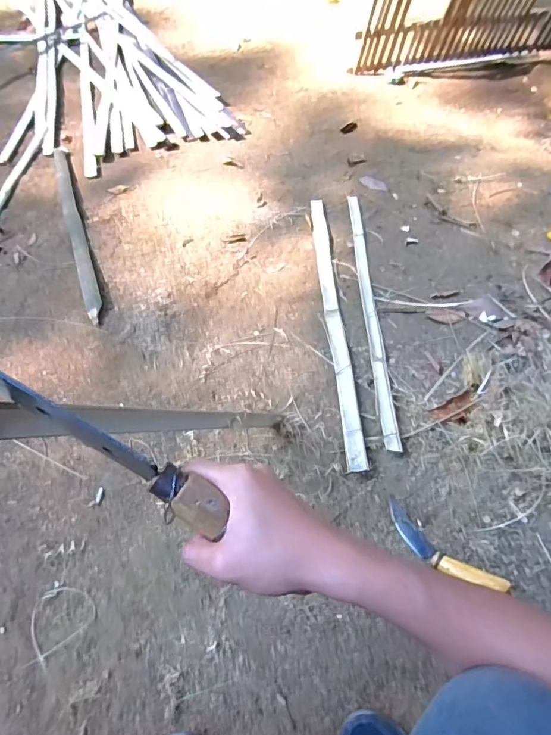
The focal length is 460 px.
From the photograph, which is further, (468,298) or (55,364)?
(468,298)

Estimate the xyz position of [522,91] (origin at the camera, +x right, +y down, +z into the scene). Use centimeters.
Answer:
(124.6, -139.0, 232.1)

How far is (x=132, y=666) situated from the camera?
0.657 metres

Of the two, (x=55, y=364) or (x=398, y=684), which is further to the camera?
(x=55, y=364)

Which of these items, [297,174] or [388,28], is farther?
[388,28]

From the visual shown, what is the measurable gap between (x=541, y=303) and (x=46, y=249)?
4.249ft

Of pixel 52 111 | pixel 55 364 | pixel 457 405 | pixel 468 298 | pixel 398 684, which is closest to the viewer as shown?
pixel 398 684

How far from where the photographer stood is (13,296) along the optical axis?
44.50 inches

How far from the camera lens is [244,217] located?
1.372 meters

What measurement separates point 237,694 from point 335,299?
0.799 meters

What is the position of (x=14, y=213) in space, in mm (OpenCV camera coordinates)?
(-778, -459, 1373)

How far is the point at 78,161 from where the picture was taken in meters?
1.579

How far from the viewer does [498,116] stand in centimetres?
202.2

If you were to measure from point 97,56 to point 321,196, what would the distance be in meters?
1.683

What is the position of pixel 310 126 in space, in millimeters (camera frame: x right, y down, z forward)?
(143, -971, 1858)

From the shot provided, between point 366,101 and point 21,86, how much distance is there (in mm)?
1547

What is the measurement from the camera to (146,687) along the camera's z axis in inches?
25.28

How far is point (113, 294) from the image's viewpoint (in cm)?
113.3

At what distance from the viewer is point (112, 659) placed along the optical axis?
0.661m

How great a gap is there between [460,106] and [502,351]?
1.601m

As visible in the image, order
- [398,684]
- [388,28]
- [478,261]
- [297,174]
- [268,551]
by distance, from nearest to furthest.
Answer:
[268,551] → [398,684] → [478,261] → [297,174] → [388,28]

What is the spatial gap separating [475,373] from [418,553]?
1.288 feet

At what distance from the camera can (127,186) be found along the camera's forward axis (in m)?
1.486
